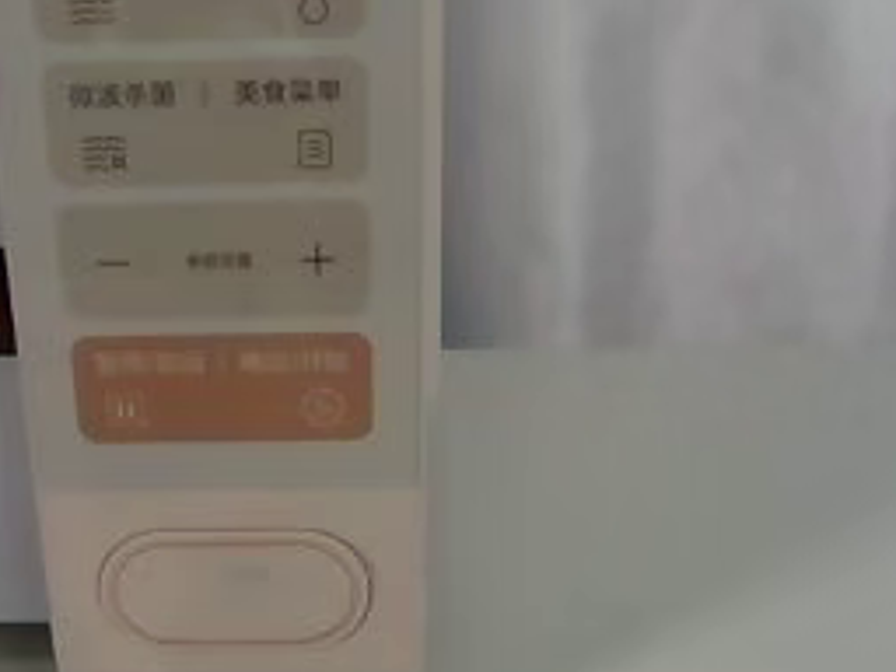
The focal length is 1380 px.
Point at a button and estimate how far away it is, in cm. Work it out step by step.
Pixel: (180, 589)
Endpoints: (103, 589), (369, 589)
Size in pixels = 369 - 103 = 266 px
Physical size ≈ 5.7 cm
Depth = focal length * physical size / size in pixels = 1380 * 5.7 / 266 = 29.6 cm
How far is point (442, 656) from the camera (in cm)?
34.4
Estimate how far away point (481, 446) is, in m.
0.447
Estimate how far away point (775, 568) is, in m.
0.378
